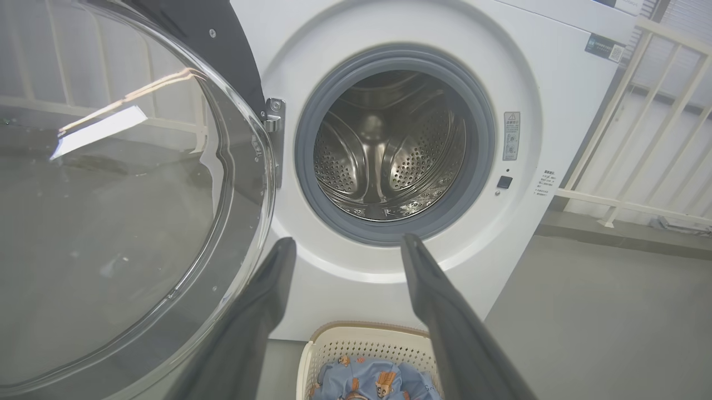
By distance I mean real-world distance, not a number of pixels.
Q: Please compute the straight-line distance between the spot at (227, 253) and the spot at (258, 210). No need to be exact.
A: Approximately 8 cm
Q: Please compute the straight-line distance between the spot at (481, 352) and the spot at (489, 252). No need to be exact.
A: Approximately 50 cm
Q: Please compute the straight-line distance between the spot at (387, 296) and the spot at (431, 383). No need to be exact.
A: Approximately 16 cm
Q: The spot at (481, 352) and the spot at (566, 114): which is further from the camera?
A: The spot at (566, 114)
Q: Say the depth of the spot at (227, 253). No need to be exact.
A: Approximately 31 cm
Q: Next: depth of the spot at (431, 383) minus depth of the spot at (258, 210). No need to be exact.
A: Approximately 18 cm
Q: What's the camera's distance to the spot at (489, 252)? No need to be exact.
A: Approximately 50 cm
